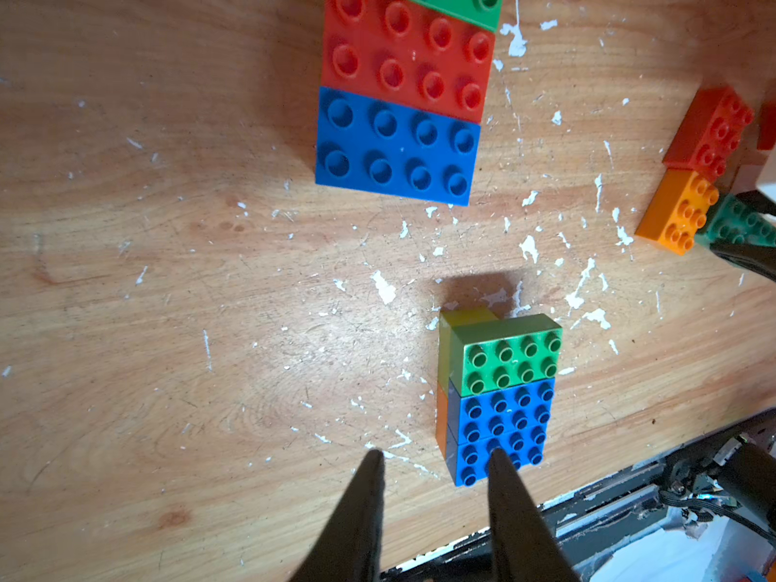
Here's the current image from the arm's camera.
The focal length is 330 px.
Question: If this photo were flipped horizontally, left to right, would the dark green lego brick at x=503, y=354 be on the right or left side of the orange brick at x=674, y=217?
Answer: right

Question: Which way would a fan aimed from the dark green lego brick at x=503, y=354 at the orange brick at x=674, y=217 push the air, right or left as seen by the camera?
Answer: right

